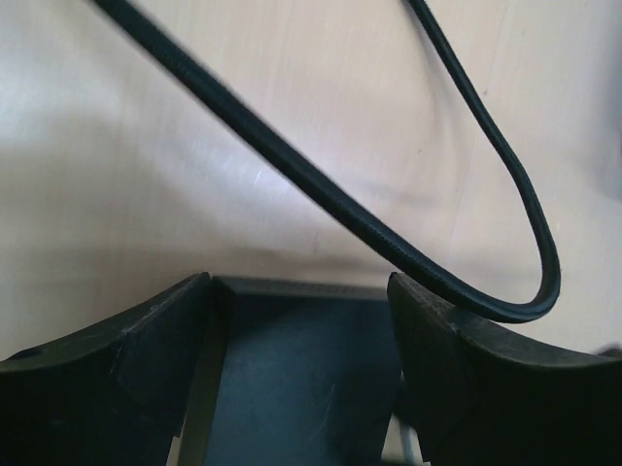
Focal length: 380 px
Q1. Camera-to-pixel (x=34, y=449) range? Answer in centimeters.
A1. 6.0 cm.

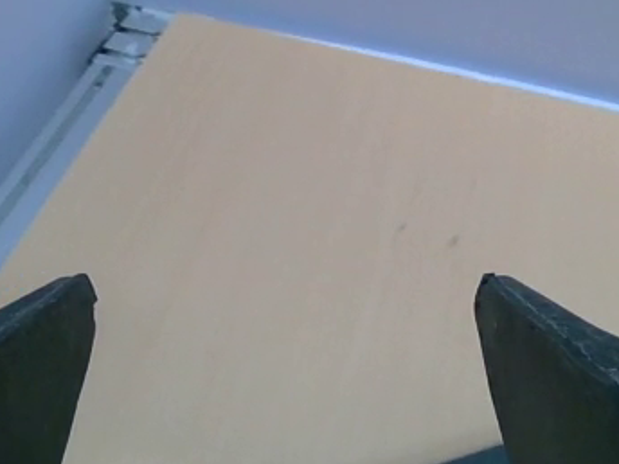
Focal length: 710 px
Q2. Camera-to-pixel (x=603, y=312) range? Answer in centimeters.
A2. 41.3 cm.

